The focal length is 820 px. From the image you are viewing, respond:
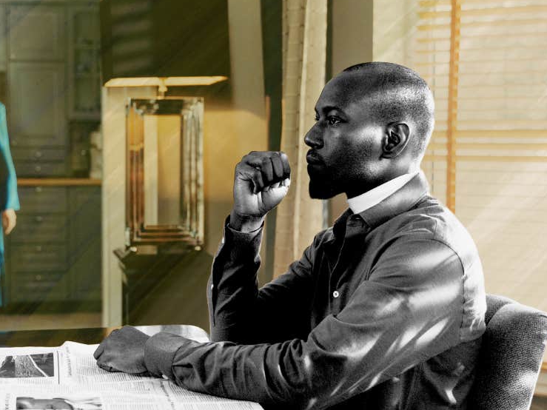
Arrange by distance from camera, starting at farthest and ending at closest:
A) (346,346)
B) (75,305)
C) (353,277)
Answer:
(75,305), (353,277), (346,346)

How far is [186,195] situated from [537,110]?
5.73 ft

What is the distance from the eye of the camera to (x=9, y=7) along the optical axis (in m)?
4.63

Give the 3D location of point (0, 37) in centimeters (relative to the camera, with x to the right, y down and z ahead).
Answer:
(-159, -97, 463)

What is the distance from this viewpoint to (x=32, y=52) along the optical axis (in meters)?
4.71

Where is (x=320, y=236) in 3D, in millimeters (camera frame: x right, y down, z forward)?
(82, 55, 1429)

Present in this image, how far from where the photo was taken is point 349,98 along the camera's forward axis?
3.79 feet

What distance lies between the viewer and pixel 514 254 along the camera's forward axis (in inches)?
112

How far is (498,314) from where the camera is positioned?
1164mm

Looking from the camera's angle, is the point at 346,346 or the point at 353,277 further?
the point at 353,277

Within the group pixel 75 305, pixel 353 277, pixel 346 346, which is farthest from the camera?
pixel 75 305

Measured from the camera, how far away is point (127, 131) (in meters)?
3.85

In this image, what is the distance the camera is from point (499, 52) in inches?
111

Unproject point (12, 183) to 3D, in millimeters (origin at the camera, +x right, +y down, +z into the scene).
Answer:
(-1395, -113, 4266)

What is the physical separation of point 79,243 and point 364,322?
3.78 m

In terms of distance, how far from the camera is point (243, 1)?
12.9ft

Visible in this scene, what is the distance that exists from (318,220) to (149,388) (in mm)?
2089

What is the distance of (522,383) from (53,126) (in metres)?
4.07

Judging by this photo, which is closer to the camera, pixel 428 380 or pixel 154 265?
pixel 428 380

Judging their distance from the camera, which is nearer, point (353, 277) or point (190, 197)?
point (353, 277)

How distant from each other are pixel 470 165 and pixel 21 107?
9.57 feet

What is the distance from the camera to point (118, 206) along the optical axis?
4.37 m

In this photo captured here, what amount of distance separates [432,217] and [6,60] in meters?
4.05
